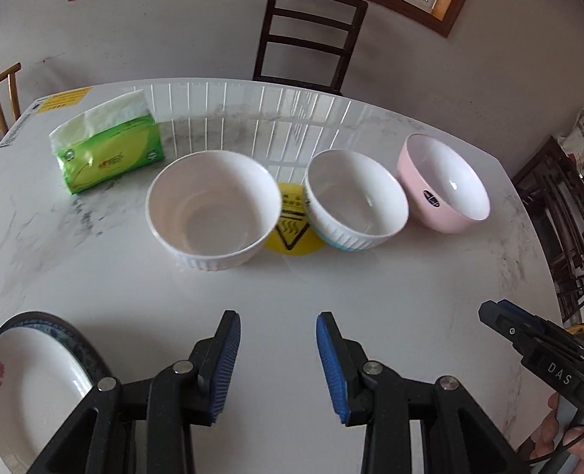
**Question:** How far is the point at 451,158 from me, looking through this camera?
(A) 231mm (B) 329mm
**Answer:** (B)

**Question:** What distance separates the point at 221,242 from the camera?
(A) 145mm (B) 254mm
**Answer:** (B)

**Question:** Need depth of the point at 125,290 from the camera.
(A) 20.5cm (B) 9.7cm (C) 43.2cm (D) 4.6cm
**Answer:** (A)

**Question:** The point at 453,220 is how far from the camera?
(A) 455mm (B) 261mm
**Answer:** (B)

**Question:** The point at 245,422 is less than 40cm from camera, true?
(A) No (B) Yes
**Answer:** (B)

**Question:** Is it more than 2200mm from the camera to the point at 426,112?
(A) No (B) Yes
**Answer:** (A)

